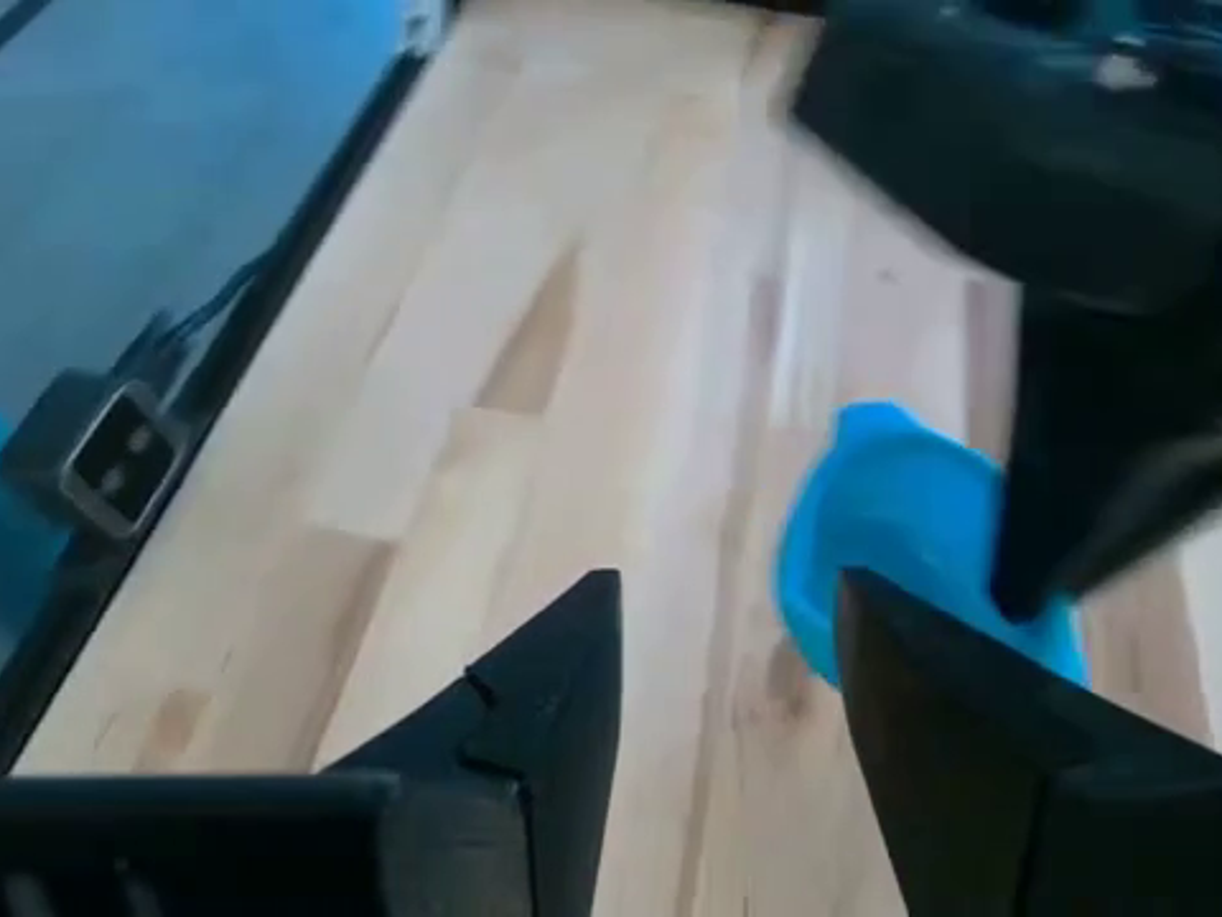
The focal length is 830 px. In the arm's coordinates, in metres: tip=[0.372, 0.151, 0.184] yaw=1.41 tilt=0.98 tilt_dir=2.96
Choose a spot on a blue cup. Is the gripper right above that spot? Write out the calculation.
Blue cup: pixel (894, 510)
Going straight down, the gripper lands at: (671, 863)
Gap right in the picture ≈ 0.044 m
Gap up in the picture ≈ 0.050 m
Picture right, in the arm's axes = (cos(yaw), sin(yaw)) = (cos(1.41), sin(1.41)) = (0.160, 0.987)
Picture up, in the arm's axes = (-sin(yaw), cos(yaw)) = (-0.987, 0.160)
Move = gap right · picture right + gap up · picture up = 0.044 · (0.160, 0.987) + 0.050 · (-0.987, 0.160) = (-0.042, 0.051) m
New position = tip + move = (0.372, 0.151) + (-0.042, 0.051) = (0.330, 0.202) m
Length of the move = √((-0.042)² + 0.051²) = 0.066 m
Lined up (within 0.02 m)? 0.066 ≥ 0.02, so no
